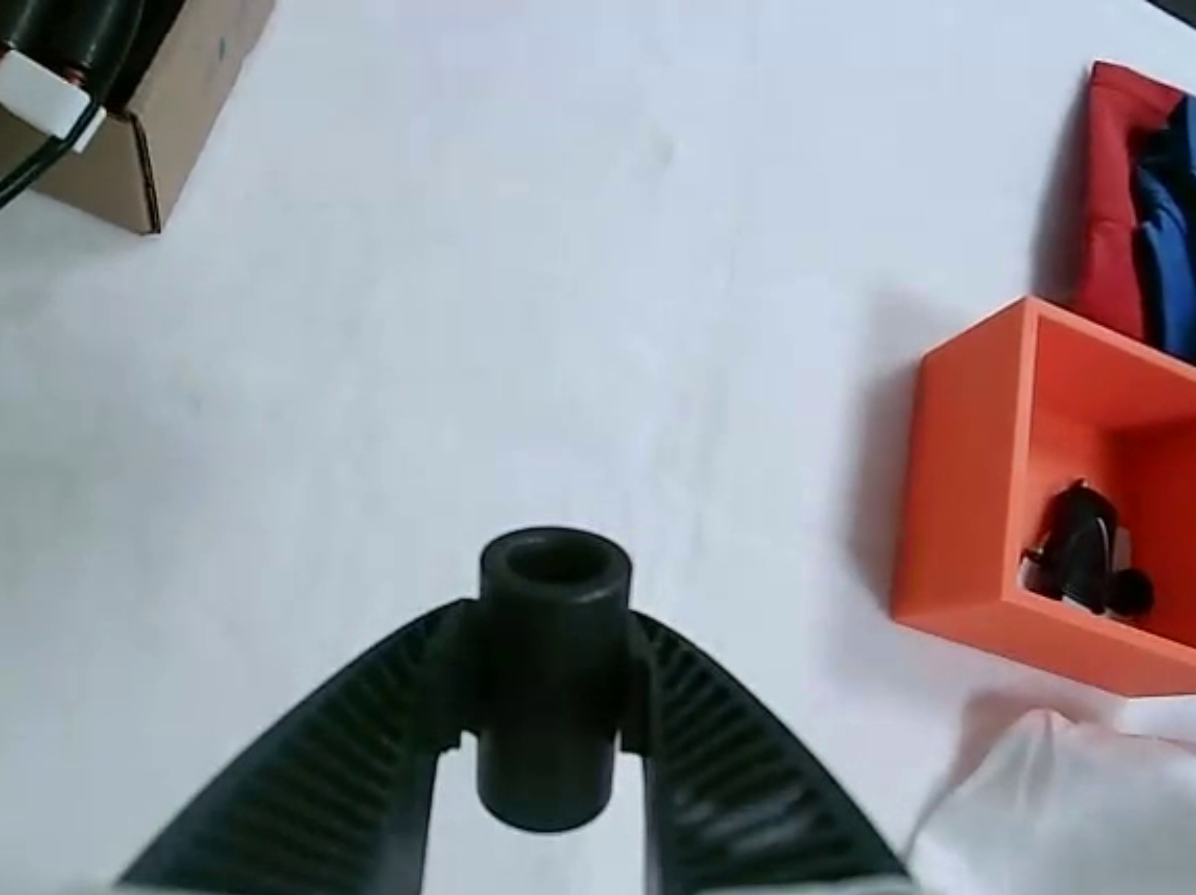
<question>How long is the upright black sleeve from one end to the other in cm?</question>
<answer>Around 4.2 cm.</answer>
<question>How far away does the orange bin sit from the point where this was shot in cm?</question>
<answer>Around 28.3 cm.</answer>
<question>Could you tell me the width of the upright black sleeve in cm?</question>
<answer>Around 2.1 cm.</answer>
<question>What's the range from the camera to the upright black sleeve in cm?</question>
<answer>Around 12.2 cm.</answer>
